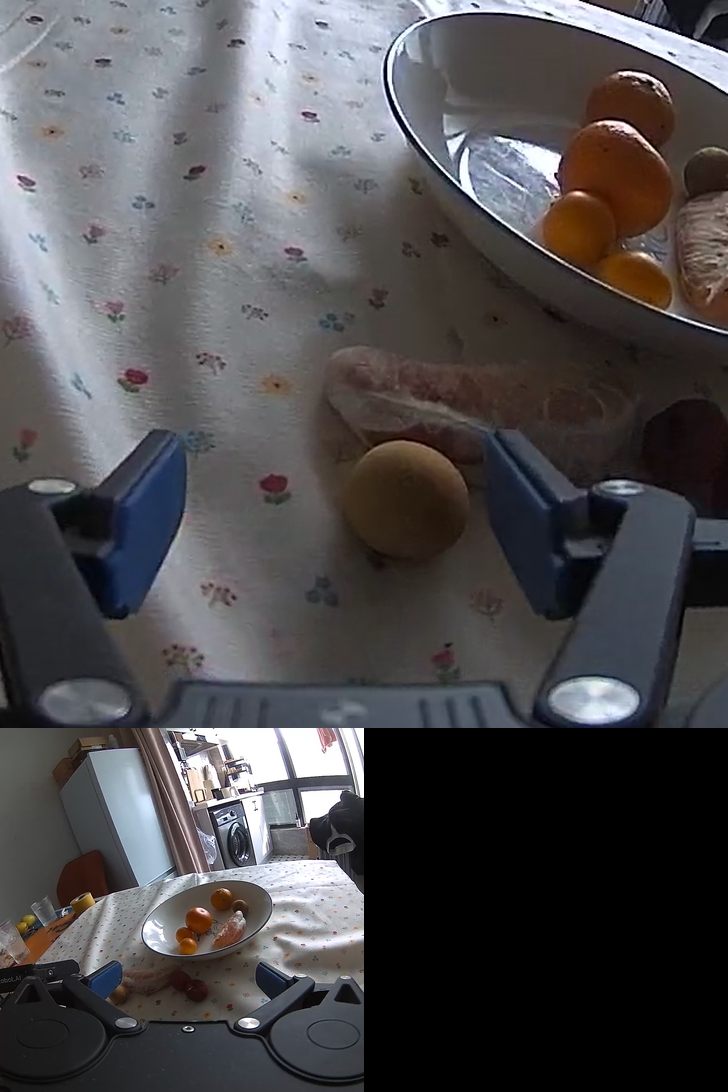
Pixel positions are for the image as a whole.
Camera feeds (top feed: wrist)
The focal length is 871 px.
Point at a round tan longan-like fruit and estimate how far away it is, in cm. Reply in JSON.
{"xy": [405, 497], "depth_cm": 18.0}
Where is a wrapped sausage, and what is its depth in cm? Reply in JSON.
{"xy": [466, 410], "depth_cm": 20.6}
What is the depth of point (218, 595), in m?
0.169
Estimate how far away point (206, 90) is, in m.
0.318
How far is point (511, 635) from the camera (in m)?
0.177
